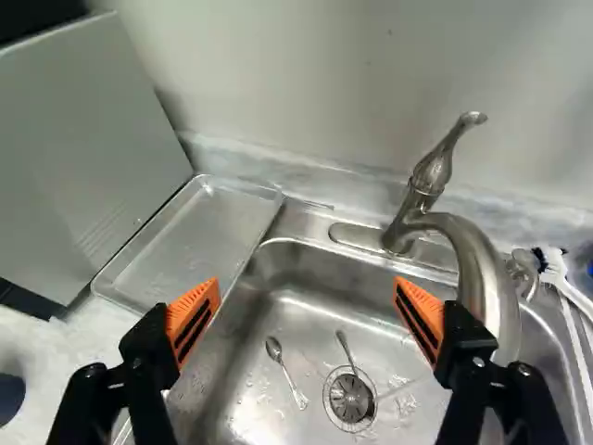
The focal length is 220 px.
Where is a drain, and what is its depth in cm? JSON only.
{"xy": [348, 393], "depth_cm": 46.8}
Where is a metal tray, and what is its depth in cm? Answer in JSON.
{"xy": [202, 236], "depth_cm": 46.0}
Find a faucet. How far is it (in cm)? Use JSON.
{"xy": [486, 287], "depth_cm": 17.4}
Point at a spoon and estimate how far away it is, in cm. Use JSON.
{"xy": [272, 345], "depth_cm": 51.1}
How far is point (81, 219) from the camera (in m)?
0.325
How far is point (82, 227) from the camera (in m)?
0.329
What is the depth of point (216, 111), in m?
0.453
